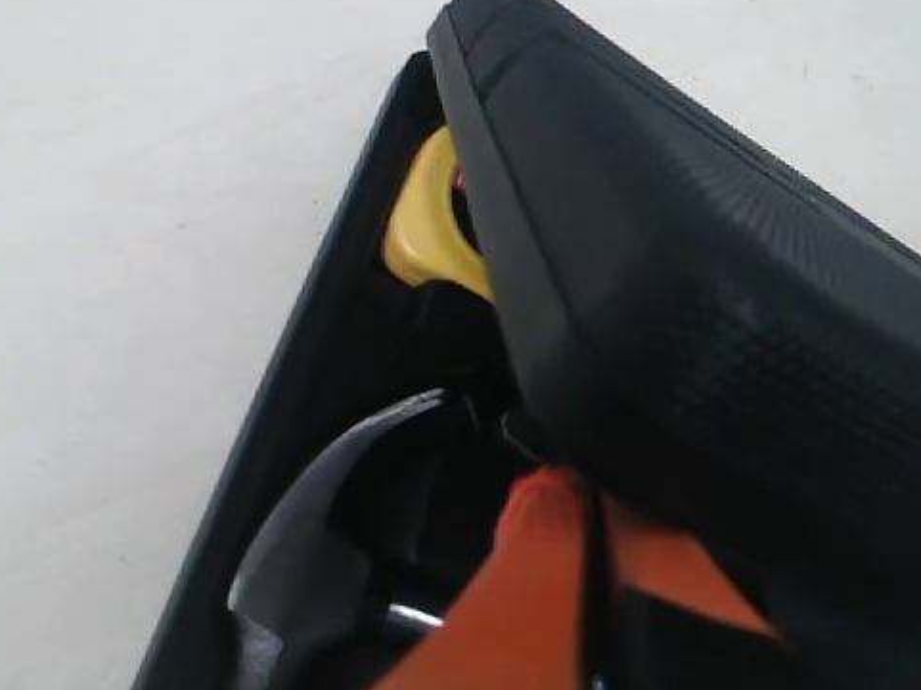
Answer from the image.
For alignment with the yellow tape measure, the direction of travel is left.
The fingertips would draw level with the yellow tape measure after a forward move of 13 cm.
